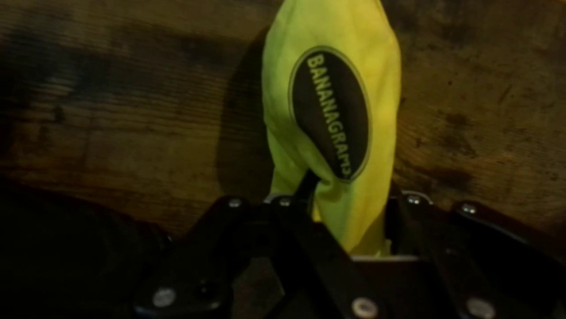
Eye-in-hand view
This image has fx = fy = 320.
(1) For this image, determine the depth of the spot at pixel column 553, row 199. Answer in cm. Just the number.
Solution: 24.3
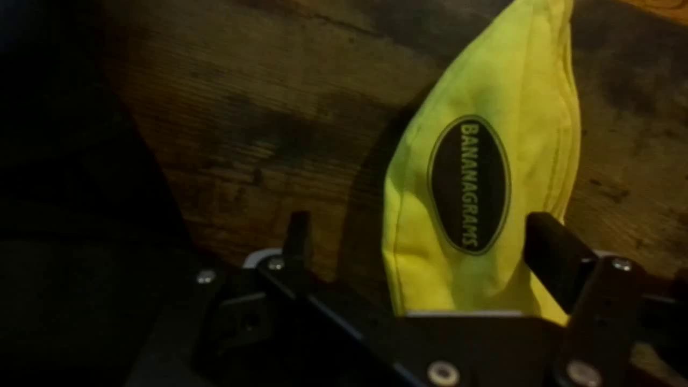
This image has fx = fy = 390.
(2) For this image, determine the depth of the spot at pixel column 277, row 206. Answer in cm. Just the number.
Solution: 19.1
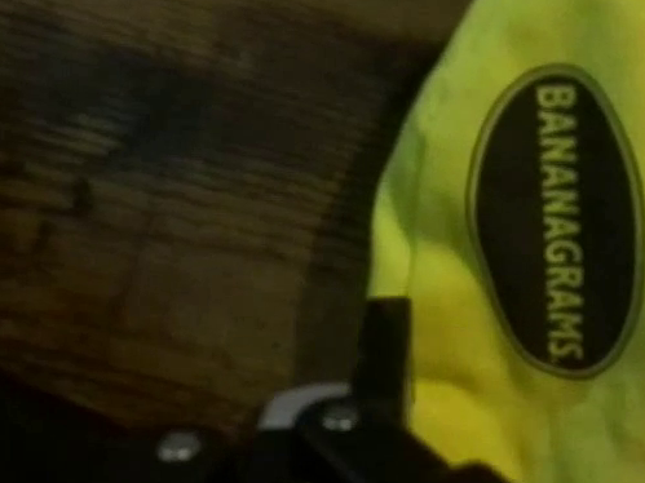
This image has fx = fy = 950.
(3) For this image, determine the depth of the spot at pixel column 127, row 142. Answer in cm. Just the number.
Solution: 20.7
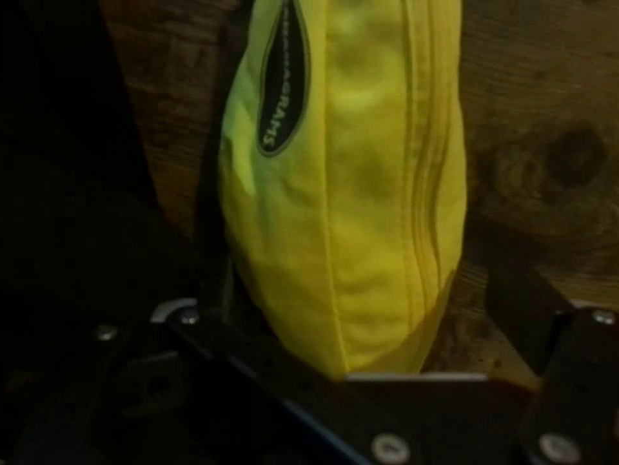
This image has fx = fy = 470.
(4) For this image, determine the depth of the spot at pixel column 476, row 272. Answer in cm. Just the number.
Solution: 22.2
